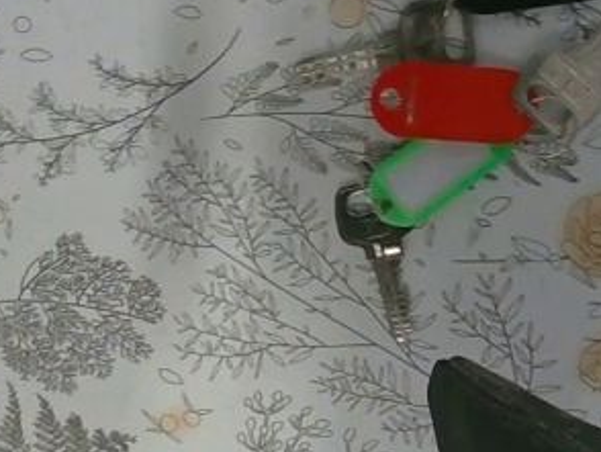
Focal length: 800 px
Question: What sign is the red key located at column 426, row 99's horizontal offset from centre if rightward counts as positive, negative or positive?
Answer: positive

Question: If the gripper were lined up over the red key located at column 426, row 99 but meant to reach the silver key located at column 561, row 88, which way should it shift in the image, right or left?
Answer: right

